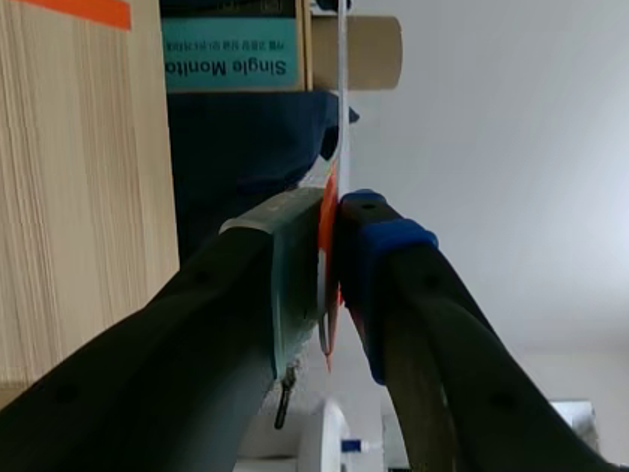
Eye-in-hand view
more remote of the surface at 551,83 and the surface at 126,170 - The surface at 551,83.
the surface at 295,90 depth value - 56.8cm.
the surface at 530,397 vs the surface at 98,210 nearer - The surface at 530,397.
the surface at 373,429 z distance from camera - 247.1cm.
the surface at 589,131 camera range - 125.3cm.
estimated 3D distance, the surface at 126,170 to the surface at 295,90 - 20.6cm.
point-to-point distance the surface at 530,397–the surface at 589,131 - 135.5cm.
